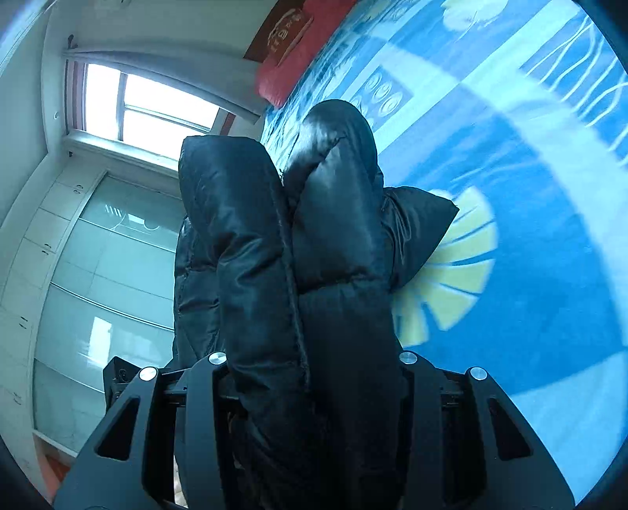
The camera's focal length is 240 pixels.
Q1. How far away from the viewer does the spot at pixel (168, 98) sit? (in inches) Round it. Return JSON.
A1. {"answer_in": 60}

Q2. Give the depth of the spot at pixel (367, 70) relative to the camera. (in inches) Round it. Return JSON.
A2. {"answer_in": 12}

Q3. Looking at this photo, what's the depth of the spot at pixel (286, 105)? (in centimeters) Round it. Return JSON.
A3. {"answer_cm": 98}

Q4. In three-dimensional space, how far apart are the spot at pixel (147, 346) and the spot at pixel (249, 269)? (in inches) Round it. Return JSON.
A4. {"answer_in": 86}

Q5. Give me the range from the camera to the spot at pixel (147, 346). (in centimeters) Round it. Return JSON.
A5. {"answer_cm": 158}

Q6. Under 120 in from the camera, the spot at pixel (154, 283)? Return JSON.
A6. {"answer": true}

